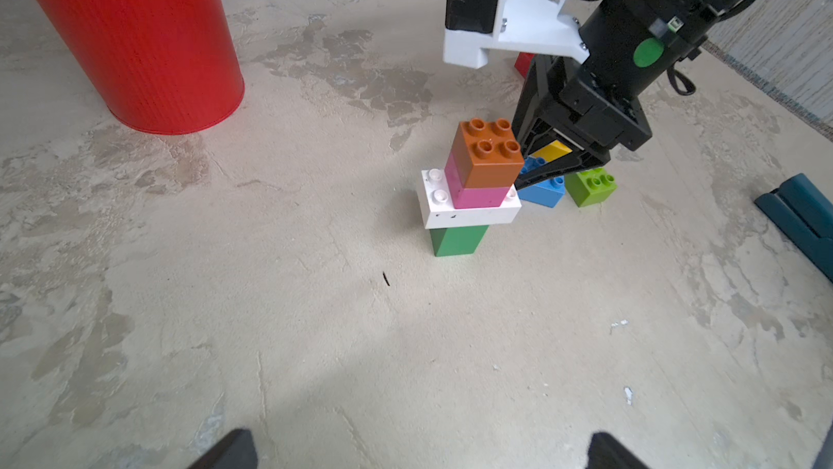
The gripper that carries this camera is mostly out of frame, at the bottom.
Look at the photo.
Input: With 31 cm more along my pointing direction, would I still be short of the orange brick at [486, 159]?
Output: No.
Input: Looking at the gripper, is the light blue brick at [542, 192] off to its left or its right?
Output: From what I can see, right.
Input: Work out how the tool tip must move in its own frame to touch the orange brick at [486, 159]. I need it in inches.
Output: It's 1.3 in to the right, 1.7 in up and 5.3 in forward in the gripper's frame.
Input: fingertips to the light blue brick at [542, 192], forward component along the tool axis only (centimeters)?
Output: Approx. 22.9 cm.
